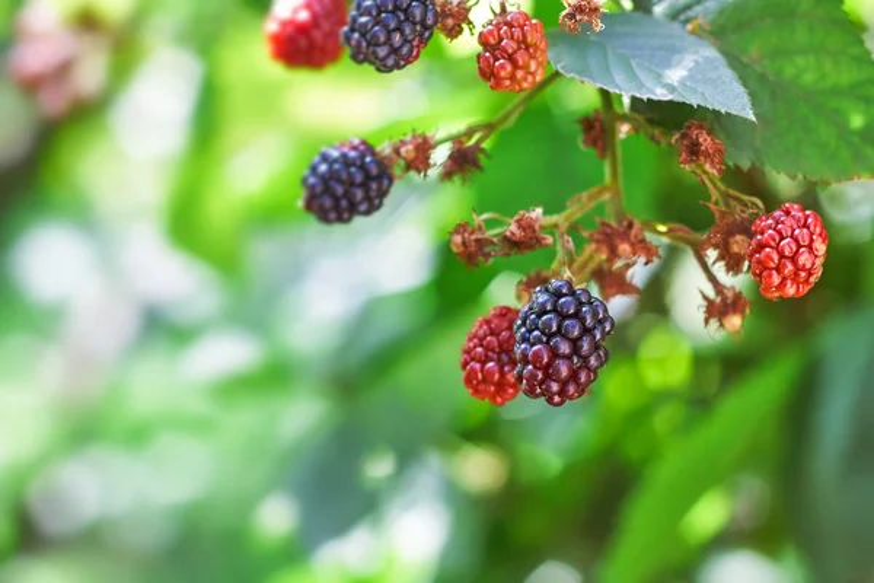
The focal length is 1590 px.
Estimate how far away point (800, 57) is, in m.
0.28
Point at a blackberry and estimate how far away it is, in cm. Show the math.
Pixel: (561, 341)
Edge pixels: (548, 402), (573, 284)
Size in pixels = sqrt((573 - 548)^2 + (402 - 284)^2) = 121 px
Actual size: about 2.0 cm
Distance from the camera = focal length * actual size / size in pixels = 1590 * 2.0 / 121 = 26.3 cm
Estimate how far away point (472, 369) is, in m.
0.28
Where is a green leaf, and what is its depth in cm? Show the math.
Pixel: (650, 63)
Edge pixels: (548, 37), (745, 91)
Size in pixels = sqrt((745 - 548)^2 + (91 - 37)^2) = 204 px
Actual size: about 3.4 cm
Distance from the camera = focal length * actual size / size in pixels = 1590 * 3.4 / 204 = 26.5 cm
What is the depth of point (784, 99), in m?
0.28
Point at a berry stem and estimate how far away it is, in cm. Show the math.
Pixel: (612, 156)
Edge pixels: (605, 89), (618, 222)
Size in pixels = sqrt((618 - 605)^2 + (222 - 89)^2) = 134 px
Actual size: about 2.4 cm
Distance from the camera = focal length * actual size / size in pixels = 1590 * 2.4 / 134 = 28.5 cm
